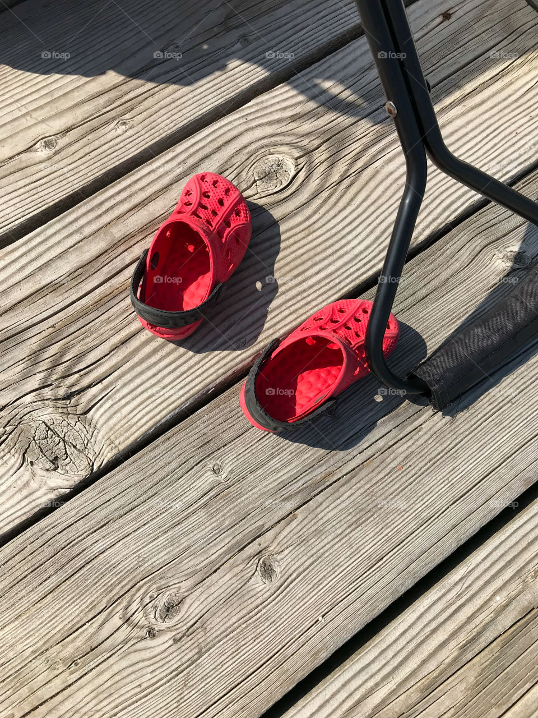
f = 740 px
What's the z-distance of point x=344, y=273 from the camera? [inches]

25.4 in

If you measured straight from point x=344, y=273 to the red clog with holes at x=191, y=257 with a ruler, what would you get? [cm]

13.3 cm

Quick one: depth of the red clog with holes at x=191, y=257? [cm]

62.6 cm

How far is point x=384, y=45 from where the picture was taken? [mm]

435 mm

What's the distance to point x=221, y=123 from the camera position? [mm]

665 mm

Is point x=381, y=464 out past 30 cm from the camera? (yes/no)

yes

